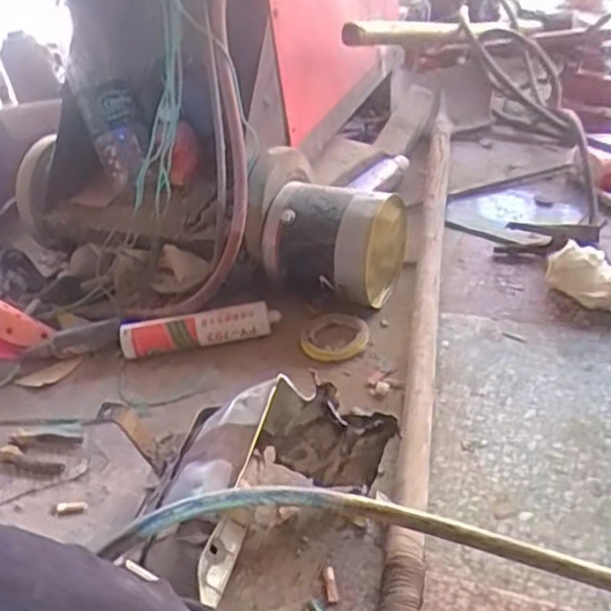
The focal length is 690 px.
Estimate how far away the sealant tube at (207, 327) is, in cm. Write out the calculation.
Opposite edges: (120, 345), (278, 318)
Actual size ≈ 22.3 cm
Apparent size = √((278 - 120)² + (345 - 318)²) = 160 px
Depth = focal length · actual size / apparent size = 690 · 22.3 / 160 = 96.2 cm
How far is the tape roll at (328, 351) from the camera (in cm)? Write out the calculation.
Opposite edges: (300, 337), (369, 337)
Actual size ≈ 9.4 cm
Apparent size = 369 - 300 = 69 px
Depth = focal length · actual size / apparent size = 690 · 9.4 / 69 = 94.0 cm
